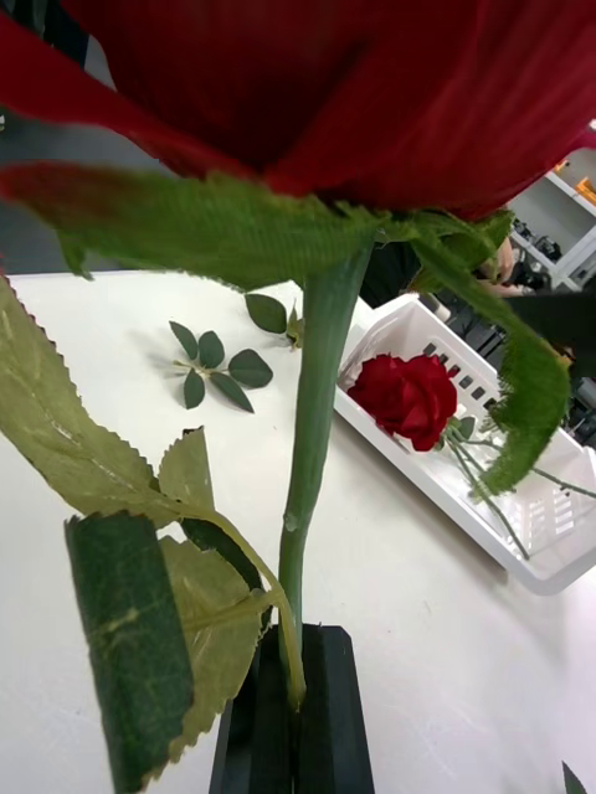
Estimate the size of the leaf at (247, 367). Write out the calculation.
True span ≈ 4.8 cm
Opposite edges: (235, 355), (265, 385)
Span in the image = √((265 - 235)² + (385 - 355)²) = 42 px
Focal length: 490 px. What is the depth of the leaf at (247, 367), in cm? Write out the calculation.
Depth = focal length · true span / span in the image = 490 · 4.8 / 42 = 56.0 cm
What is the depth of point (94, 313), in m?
0.474
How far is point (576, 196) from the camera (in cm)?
437.7
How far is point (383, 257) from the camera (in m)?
1.280
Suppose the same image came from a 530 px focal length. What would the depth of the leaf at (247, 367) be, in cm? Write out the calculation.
Depth = focal length · true span / span in the image = 530 · 4.8 / 42 = 60.6 cm
